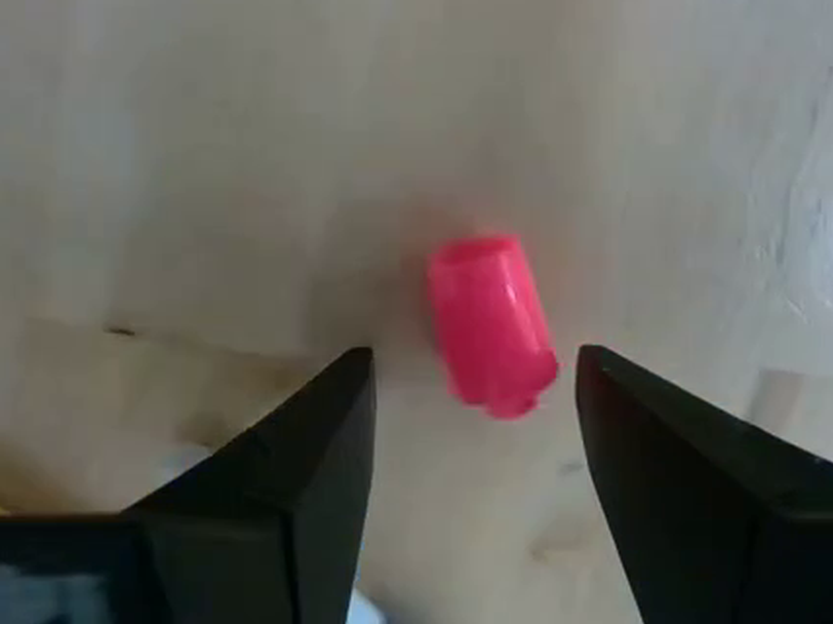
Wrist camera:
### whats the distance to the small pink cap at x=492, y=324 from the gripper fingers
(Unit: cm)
1.2 cm

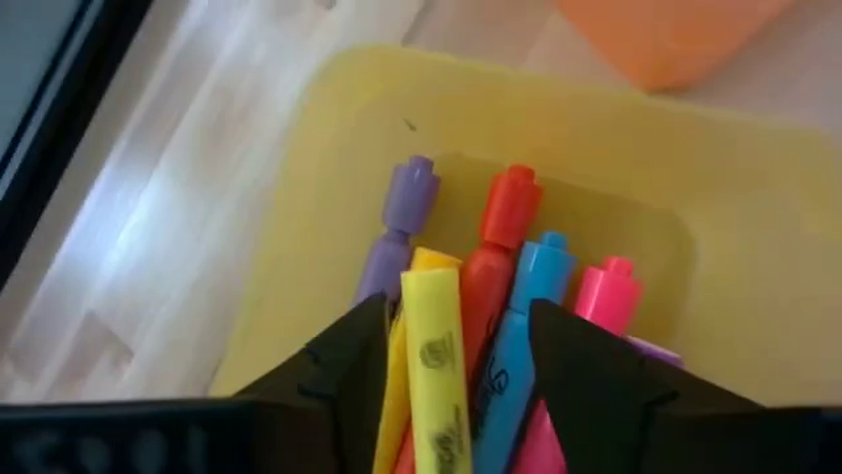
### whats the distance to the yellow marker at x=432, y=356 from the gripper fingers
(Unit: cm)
1.7 cm

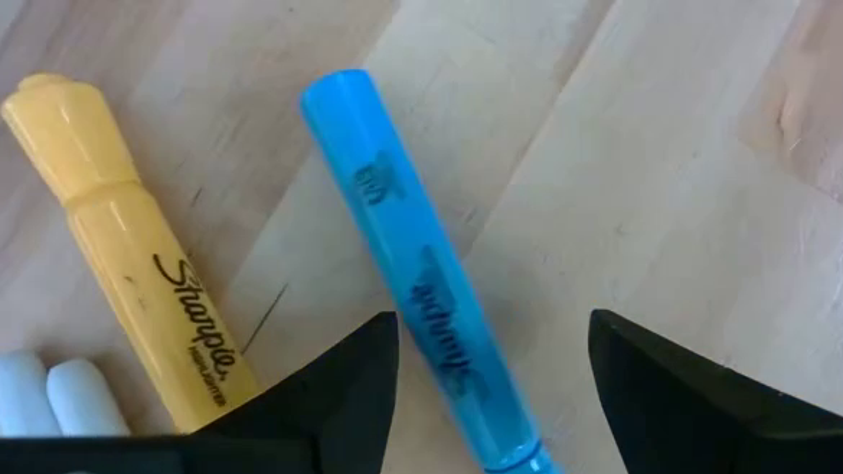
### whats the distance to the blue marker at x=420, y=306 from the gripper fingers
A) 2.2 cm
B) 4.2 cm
A) 2.2 cm

